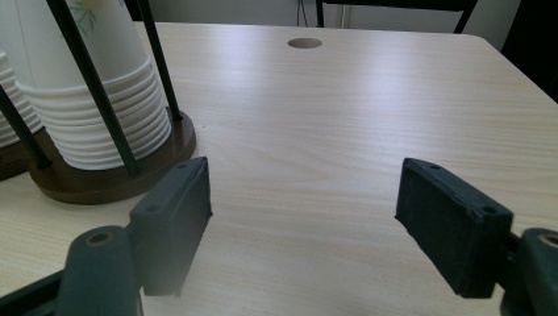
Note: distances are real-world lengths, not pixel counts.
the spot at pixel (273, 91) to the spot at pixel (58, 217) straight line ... 19.9cm.
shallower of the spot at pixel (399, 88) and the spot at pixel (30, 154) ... The spot at pixel (30, 154).
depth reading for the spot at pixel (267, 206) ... 16.8cm.
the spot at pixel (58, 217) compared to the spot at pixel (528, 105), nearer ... The spot at pixel (58, 217).
